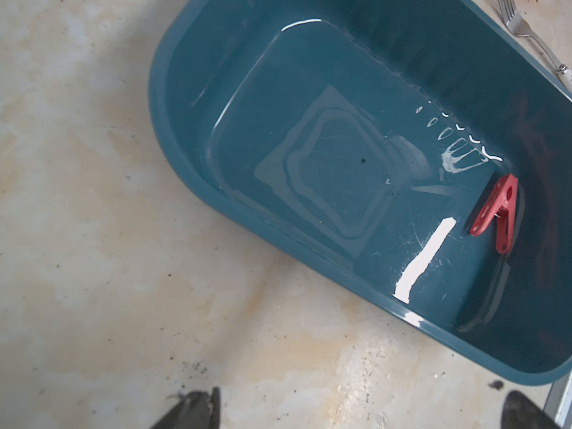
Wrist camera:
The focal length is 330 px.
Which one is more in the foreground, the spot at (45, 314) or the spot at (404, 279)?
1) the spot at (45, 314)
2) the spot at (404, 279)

1

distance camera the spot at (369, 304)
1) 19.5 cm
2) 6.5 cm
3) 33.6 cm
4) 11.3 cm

1

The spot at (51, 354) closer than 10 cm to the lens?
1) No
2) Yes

1

